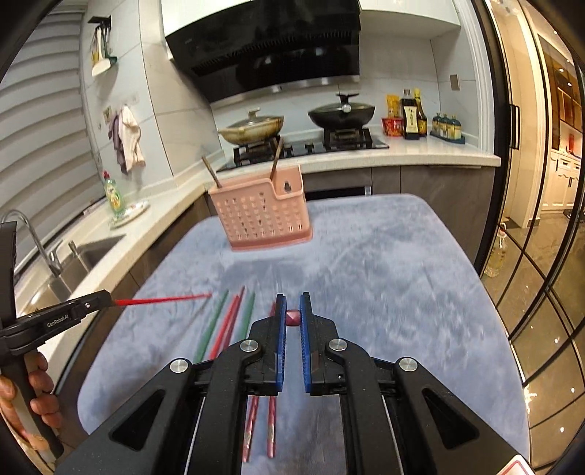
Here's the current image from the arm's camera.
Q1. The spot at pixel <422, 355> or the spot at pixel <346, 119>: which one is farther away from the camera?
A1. The spot at pixel <346, 119>.

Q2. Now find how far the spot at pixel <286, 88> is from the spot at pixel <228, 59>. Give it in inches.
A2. ~14.6 inches.

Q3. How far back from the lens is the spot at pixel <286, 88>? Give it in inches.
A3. ~41.4 inches.

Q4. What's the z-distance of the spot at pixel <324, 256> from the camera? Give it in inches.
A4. ~16.2 inches.

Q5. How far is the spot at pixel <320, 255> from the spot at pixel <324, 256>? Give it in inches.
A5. ~0.4 inches.

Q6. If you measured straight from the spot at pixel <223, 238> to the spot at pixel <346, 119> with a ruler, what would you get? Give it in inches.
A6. ~27.8 inches.

